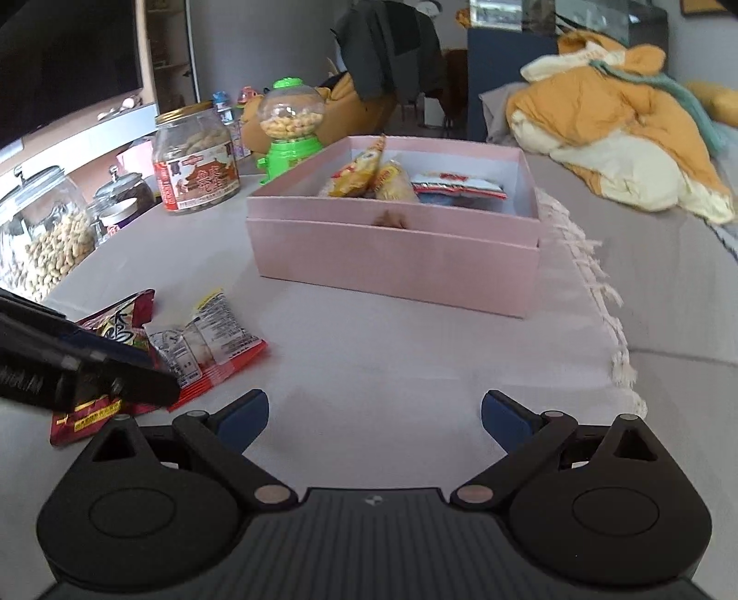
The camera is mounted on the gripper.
Give a pixel on the table, and its distance along the optical axis in cm.

392,351, 19 cm

Locate a pink box with one point.

397,259

